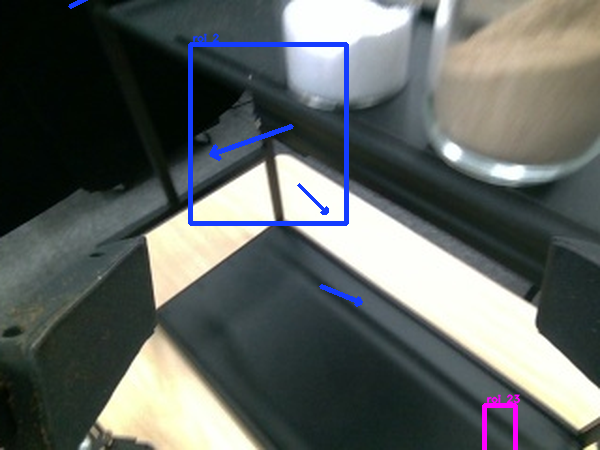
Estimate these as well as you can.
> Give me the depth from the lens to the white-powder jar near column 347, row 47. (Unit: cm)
23cm
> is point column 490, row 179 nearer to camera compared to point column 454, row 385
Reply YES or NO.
YES
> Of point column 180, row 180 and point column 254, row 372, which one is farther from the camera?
point column 180, row 180
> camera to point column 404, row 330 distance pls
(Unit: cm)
42cm
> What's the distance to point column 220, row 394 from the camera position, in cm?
39cm
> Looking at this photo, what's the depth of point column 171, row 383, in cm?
41cm
